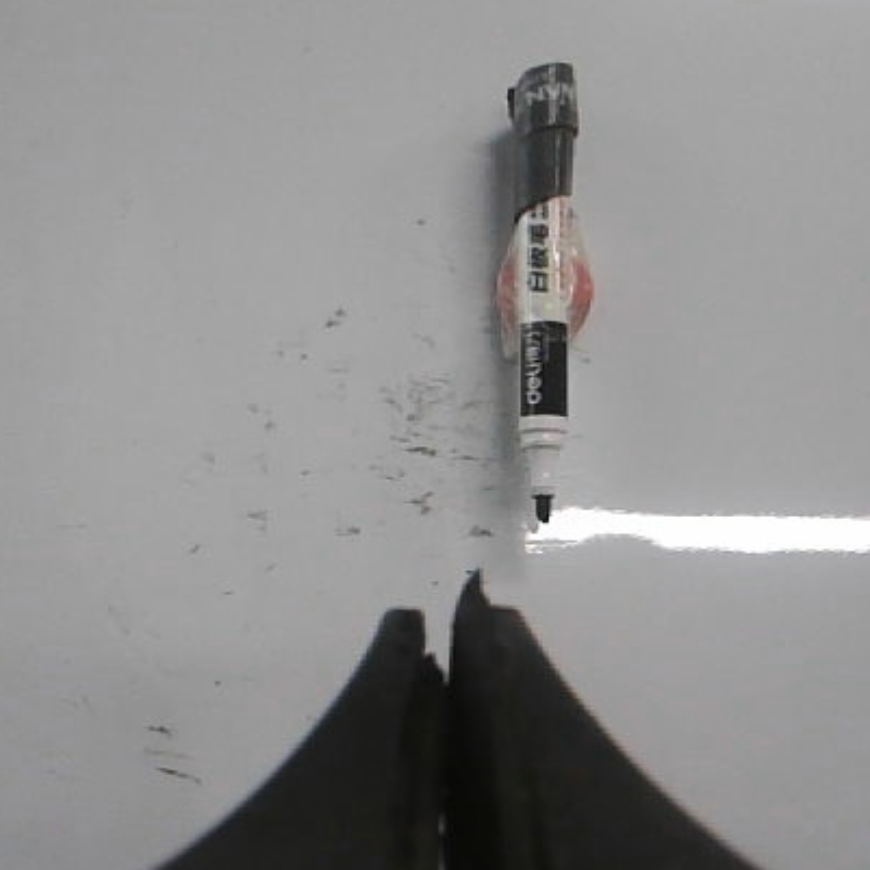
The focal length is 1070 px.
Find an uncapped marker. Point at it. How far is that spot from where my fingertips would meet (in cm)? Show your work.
Where the fingertips would meet: at (453, 750), depth ≈ 11.6 cm
Uncapped marker: at (543, 296), depth ≈ 31.3 cm
Ahead = object depth - fingertip depth = 31.3 - 11.6 = 19.7 cm
Right of the fingertips ≈ 2.6 cm
Down from the fingertips ≈ -7.7 cm
Straight-line distance = sqrt(ahead^2 + right^2 + down^2) = sqrt(19.7^2 + 2.6^2 + (-7.7)^2) = 21.3 cm
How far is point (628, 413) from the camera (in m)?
0.333
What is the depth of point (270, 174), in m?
0.343
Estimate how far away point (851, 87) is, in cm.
34.6
